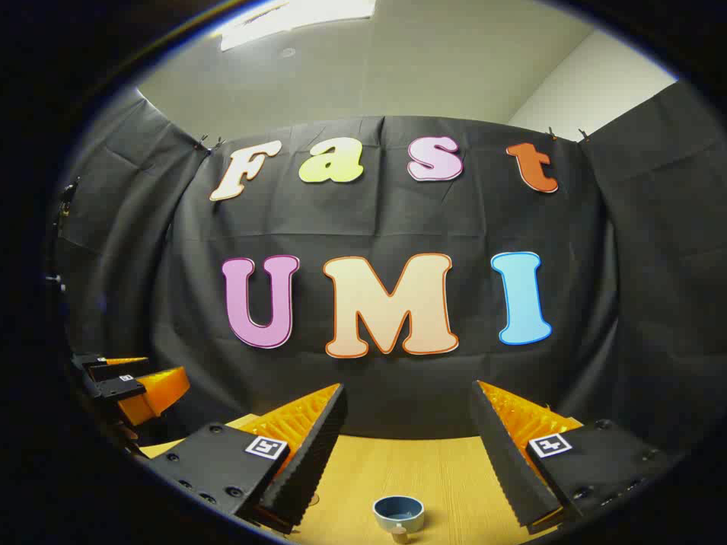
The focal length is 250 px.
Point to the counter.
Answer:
(449, 471)

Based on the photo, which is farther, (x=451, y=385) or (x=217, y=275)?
(x=217, y=275)

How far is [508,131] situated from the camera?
736mm

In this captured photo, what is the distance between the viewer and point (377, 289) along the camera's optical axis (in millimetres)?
642

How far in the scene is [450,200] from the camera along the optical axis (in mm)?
678

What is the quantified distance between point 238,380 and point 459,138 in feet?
4.01

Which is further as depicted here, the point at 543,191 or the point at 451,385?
the point at 543,191

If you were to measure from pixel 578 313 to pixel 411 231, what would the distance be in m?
0.59

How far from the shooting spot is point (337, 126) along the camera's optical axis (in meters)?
0.80

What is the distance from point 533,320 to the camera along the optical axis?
534 millimetres

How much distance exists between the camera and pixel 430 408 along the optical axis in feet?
1.81

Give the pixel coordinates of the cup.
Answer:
[398,514]

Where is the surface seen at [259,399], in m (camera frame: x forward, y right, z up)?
(0.617, -0.351, -0.434)

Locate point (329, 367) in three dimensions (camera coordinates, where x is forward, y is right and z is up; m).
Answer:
(0.633, -0.106, -0.296)

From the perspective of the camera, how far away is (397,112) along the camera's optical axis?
1.55m

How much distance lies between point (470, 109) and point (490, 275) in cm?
193.9

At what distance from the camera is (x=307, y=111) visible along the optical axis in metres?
1.17

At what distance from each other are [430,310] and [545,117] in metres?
1.88

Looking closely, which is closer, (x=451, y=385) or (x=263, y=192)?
(x=451, y=385)
